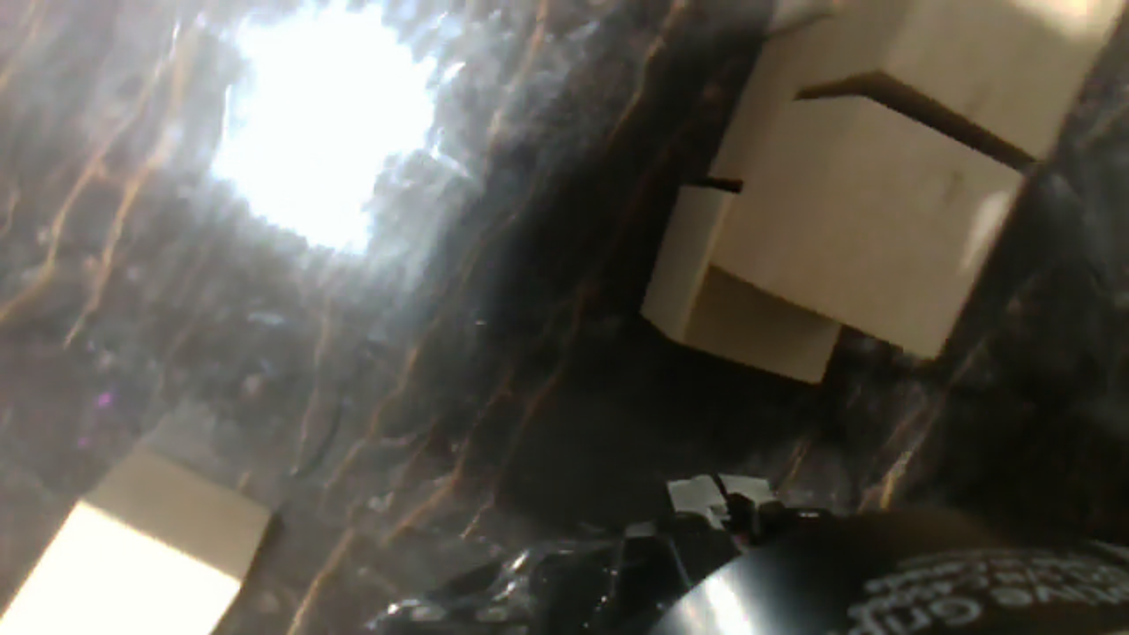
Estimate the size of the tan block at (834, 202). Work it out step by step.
Actual size: about 6.5 cm
Endpoints: (756, 164), (977, 273)
Apparent size = sqrt((977 - 756)^2 + (273 - 164)^2) = 246 px
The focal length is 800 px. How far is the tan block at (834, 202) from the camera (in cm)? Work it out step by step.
Distance from the camera = focal length * actual size / apparent size = 800 * 6.5 / 246 = 21.1 cm
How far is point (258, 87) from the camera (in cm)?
25.2
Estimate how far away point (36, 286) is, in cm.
25.3
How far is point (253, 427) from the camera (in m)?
0.274
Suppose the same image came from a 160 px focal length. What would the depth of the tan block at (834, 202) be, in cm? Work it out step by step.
Distance from the camera = focal length * actual size / apparent size = 160 * 6.5 / 246 = 4.2 cm
